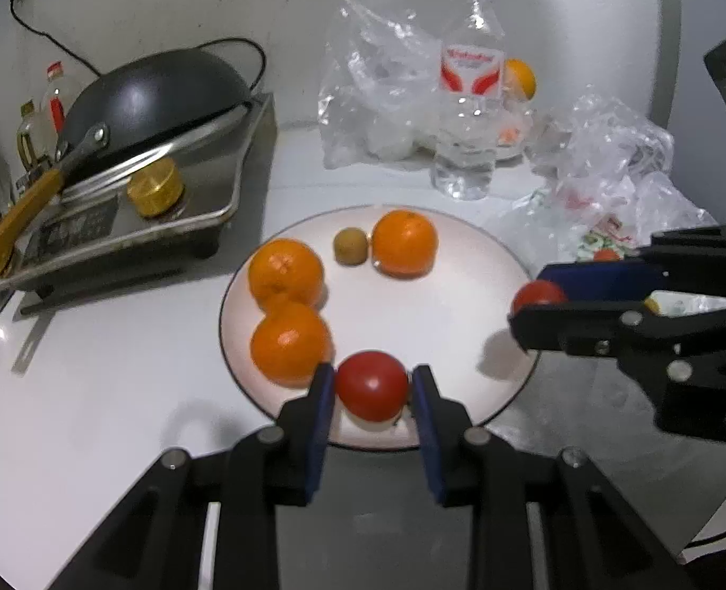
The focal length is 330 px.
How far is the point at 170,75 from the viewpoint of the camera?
0.837ft

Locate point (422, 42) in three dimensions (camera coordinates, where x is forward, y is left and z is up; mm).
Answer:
(237, -55, 240)

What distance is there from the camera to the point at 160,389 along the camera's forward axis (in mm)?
164

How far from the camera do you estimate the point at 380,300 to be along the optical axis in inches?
7.92

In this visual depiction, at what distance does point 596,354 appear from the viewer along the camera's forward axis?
0.274 ft

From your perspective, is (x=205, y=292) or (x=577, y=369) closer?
(x=577, y=369)

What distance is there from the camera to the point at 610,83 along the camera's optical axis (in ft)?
1.617

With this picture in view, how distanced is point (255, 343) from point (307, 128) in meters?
0.508

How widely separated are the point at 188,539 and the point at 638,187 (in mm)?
404

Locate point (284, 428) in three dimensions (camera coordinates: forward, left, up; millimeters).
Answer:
(83, 22, -37)

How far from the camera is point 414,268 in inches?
7.89

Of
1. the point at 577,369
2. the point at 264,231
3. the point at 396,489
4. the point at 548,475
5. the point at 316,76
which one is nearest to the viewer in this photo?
the point at 548,475

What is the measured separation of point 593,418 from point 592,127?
0.274 meters

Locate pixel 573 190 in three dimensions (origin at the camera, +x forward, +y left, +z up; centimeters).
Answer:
(24.9, -19.9, 9.9)

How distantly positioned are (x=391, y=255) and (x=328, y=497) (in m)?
0.138

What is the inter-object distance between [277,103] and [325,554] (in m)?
0.631

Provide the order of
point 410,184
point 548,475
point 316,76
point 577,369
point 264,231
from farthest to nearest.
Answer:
point 316,76, point 410,184, point 264,231, point 577,369, point 548,475

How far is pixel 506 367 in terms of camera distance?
0.148 meters

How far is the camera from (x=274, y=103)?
0.509 metres

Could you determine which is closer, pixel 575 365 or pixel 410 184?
pixel 575 365

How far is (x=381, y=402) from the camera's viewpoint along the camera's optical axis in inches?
4.30

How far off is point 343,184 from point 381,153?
79mm

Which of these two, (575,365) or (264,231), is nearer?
(575,365)
